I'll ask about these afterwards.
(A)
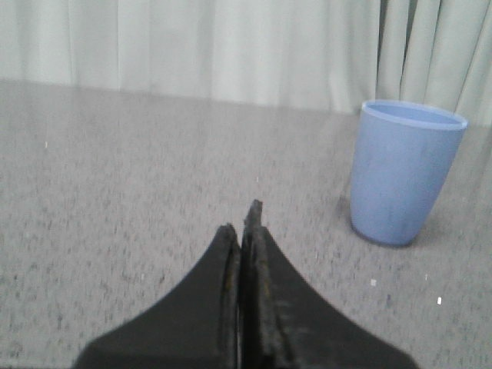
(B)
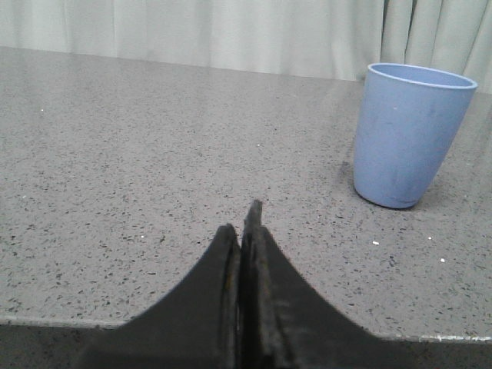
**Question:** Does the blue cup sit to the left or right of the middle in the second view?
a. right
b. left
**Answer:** a

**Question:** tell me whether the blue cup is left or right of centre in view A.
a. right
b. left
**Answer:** a

